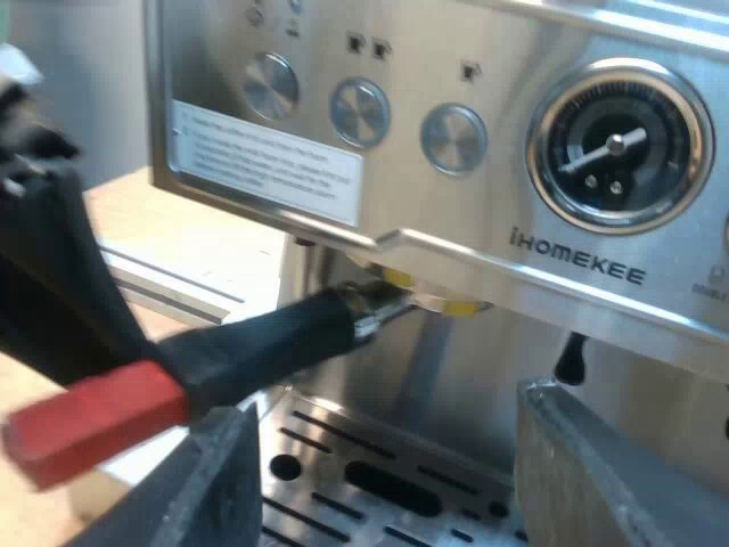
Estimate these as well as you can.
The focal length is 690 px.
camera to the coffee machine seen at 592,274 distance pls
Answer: 8.1 inches
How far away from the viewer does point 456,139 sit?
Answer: 8.0 inches
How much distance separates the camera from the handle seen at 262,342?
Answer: 10.1 inches
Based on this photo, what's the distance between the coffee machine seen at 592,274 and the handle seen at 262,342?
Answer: 4.7 inches
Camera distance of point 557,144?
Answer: 7.6 inches
